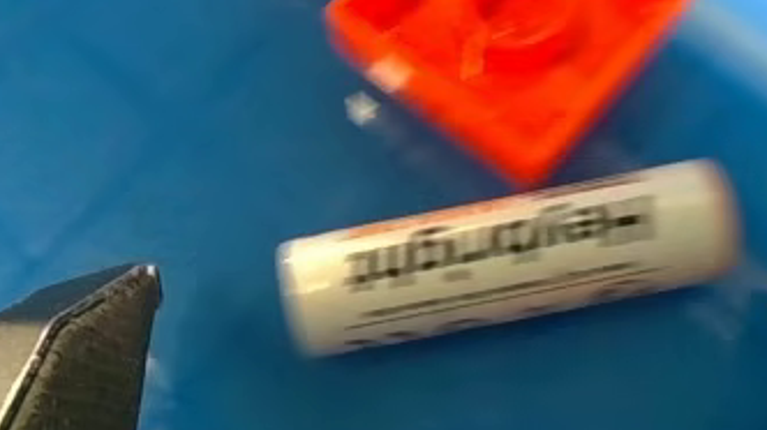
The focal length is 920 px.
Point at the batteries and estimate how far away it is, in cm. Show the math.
Position in the image: (511, 260)
Endpoints: (282, 304), (738, 213)
Span in pixels = √((738 − 282)² + (304 − 213)²) = 465 px
Real span ≈ 5.3 cm
Distance from the camera = focal length × real span / span in pixels = 920 × 5.3 / 465 = 10.5 cm
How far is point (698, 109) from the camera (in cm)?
11.5
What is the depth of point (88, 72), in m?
0.127
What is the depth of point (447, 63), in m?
0.113
